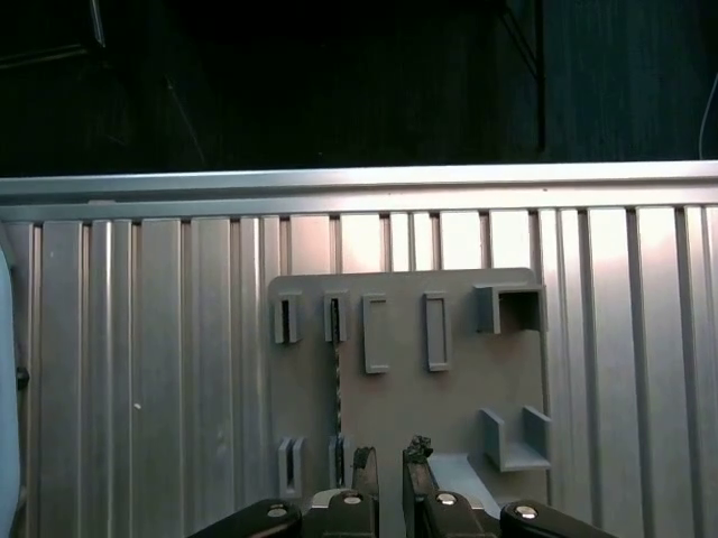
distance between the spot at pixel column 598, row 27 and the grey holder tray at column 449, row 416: 131.2 cm
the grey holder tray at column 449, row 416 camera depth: 33.9 cm
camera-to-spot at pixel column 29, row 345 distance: 34.5 cm
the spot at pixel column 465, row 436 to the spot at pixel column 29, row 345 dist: 34.6 cm
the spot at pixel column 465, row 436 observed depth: 33.9 cm
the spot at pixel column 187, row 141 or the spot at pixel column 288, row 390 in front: the spot at pixel column 288, row 390
